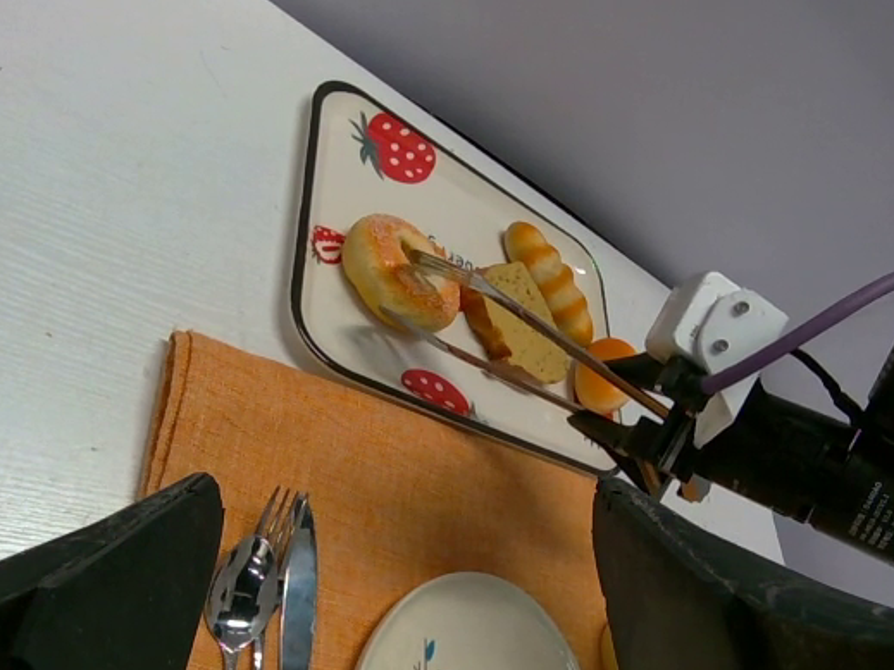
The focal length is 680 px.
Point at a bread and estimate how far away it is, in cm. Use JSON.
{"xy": [378, 269], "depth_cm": 45.6}
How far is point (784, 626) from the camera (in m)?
0.069
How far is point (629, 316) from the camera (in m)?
0.762
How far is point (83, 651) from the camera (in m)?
0.091
